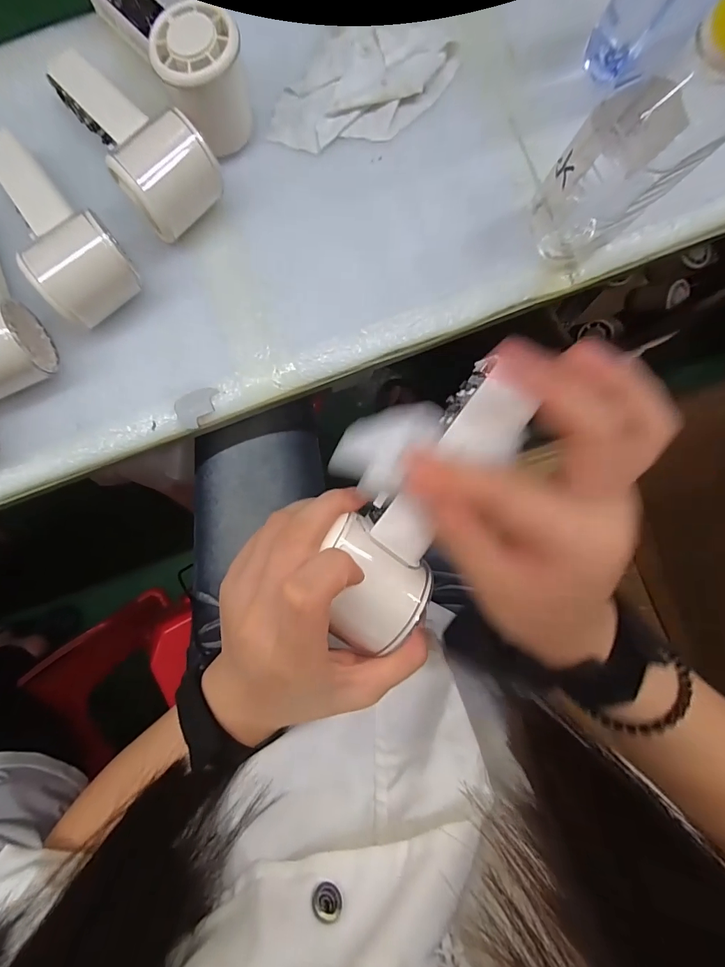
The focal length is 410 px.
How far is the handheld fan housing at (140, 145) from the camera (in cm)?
28.7
